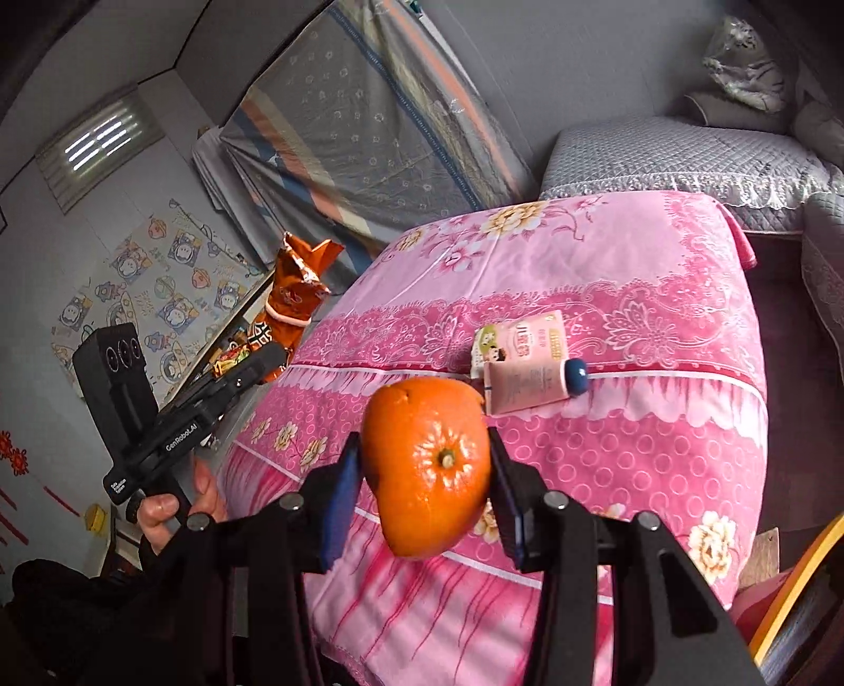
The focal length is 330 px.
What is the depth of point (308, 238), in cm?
202.5
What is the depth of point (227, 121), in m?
1.47
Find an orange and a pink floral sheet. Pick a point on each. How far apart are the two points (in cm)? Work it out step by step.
Orange: at (423, 434), depth ≈ 9.6 cm
Pink floral sheet: at (643, 275), depth ≈ 29.2 cm
Difference across the image ≈ 27.3 cm
Depth difference = 29.2 − 9.6 = 19.6 cm
Distance = √(difference across the image² + depth difference²) = √(27.3² + 19.6²) = 33.6 cm
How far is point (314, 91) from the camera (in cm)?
114.6
